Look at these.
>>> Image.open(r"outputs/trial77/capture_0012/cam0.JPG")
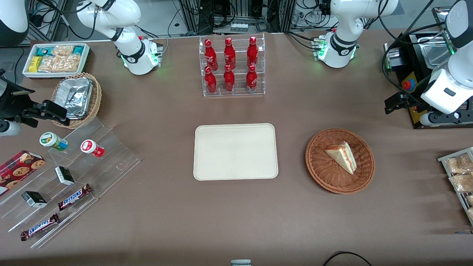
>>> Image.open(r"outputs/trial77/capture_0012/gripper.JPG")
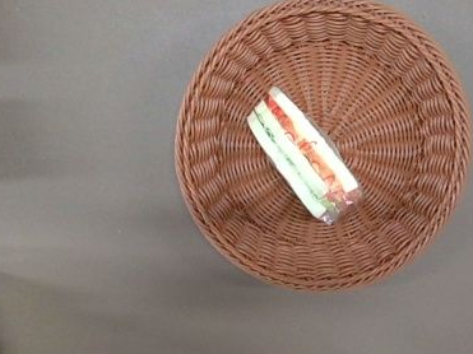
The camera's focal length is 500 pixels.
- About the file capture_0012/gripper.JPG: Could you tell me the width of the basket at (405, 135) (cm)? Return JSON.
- {"result_cm": 29.0}
